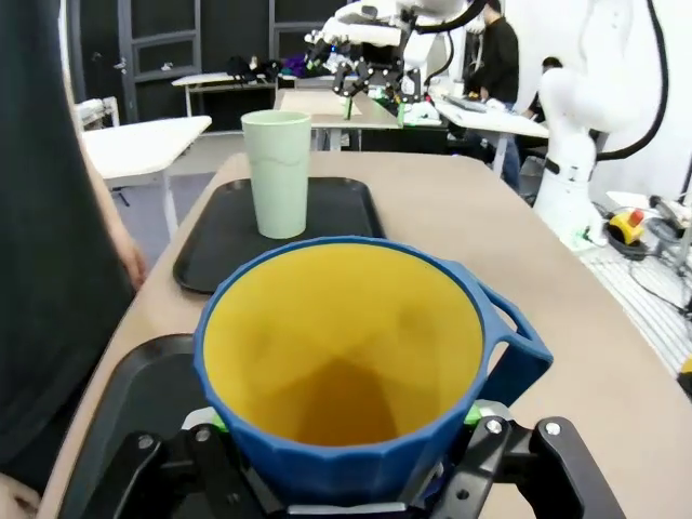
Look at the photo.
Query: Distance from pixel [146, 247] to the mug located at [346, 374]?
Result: 2.25 m.
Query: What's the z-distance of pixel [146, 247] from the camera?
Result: 2.07 m.
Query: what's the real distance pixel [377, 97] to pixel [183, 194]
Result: 1.63 m.
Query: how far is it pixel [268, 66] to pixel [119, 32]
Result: 2.03 m.
